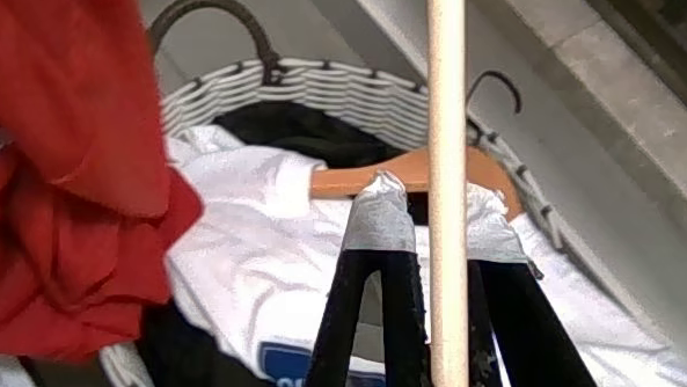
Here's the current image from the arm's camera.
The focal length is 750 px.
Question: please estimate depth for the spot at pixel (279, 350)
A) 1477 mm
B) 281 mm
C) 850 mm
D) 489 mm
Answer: D)

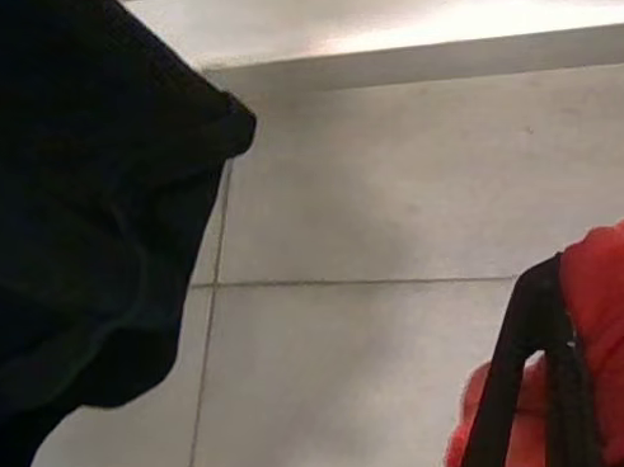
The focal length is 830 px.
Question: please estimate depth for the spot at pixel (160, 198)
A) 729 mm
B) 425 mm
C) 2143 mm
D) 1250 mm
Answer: B)

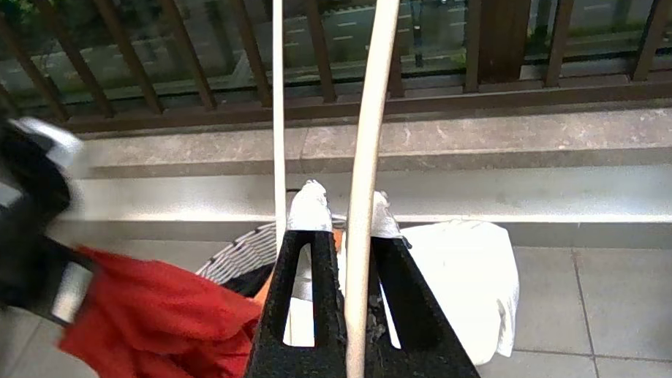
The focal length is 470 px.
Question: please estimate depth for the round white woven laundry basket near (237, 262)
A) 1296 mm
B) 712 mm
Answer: B)

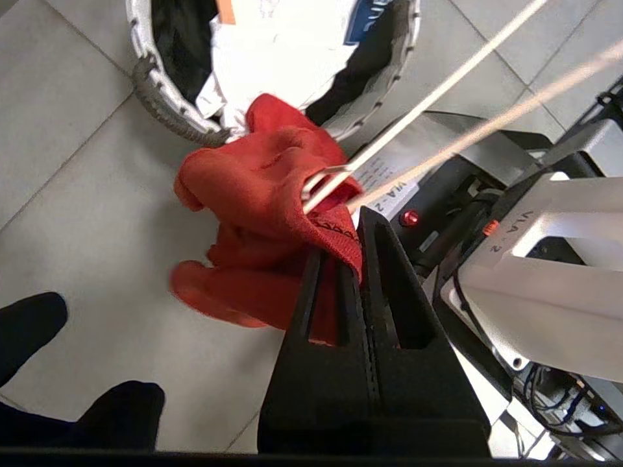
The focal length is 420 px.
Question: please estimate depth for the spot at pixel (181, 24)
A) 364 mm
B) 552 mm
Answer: B)

